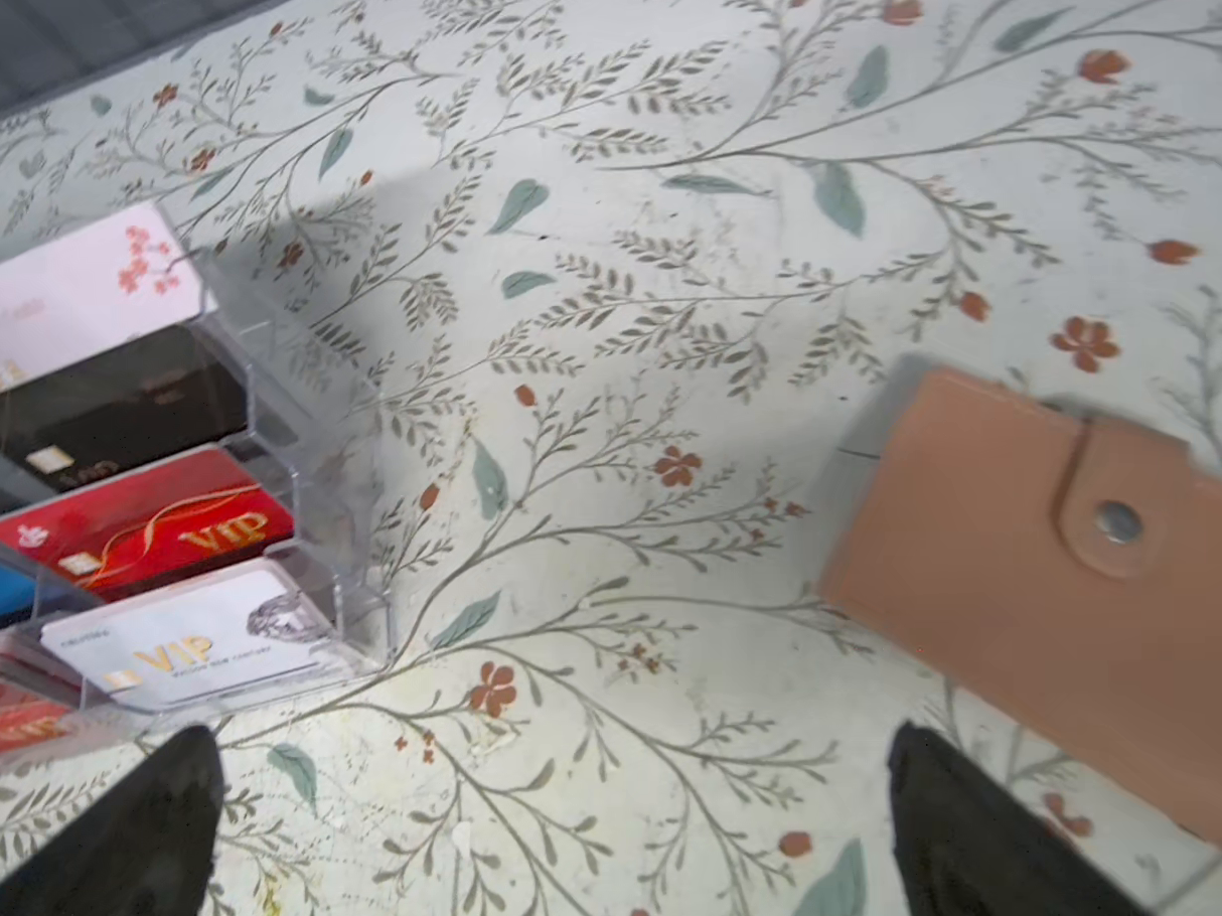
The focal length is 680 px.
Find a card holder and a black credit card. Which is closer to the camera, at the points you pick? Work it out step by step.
Card holder: at (1174, 623), depth ≈ 15.8 cm
Black credit card: at (147, 401), depth ≈ 20.6 cm
Compare the depths: 15.8 < 20.6
Answer: card holder
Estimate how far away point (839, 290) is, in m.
0.238
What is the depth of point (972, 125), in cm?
24.7
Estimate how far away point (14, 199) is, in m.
0.428
